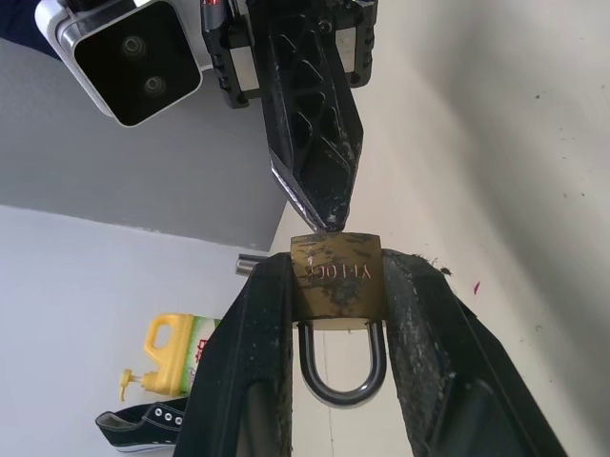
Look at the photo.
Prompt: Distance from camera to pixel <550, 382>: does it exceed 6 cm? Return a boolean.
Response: True

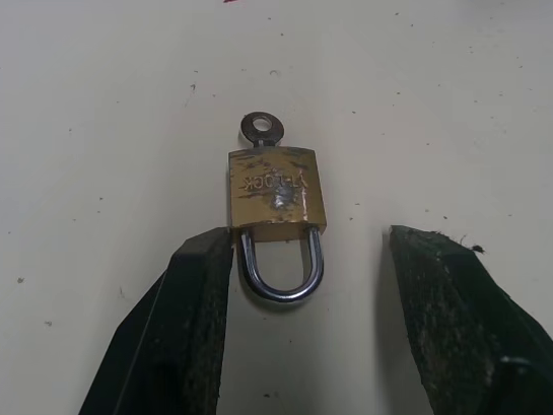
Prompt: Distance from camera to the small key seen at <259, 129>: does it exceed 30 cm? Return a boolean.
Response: False

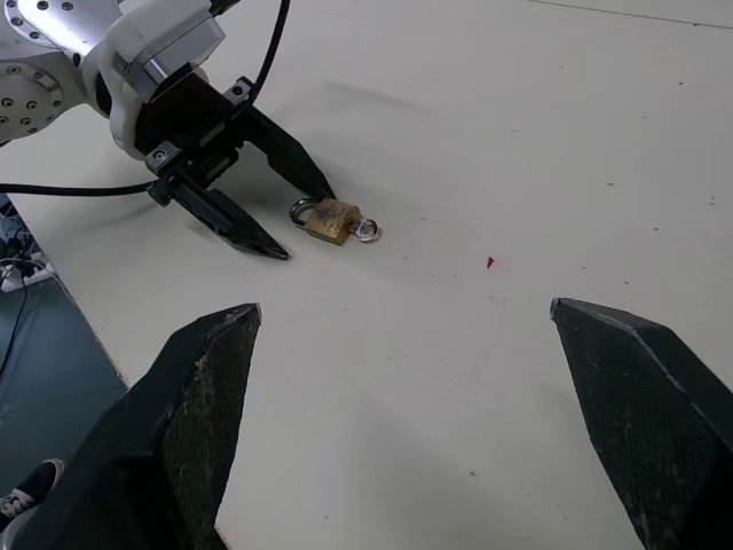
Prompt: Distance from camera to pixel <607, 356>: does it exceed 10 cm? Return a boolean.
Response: False

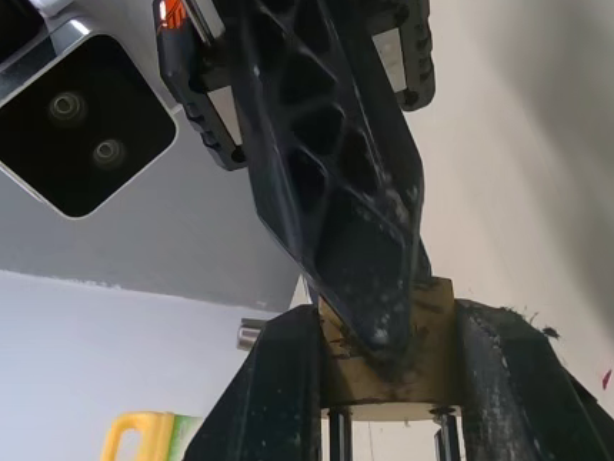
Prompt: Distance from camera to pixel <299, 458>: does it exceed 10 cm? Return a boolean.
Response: False

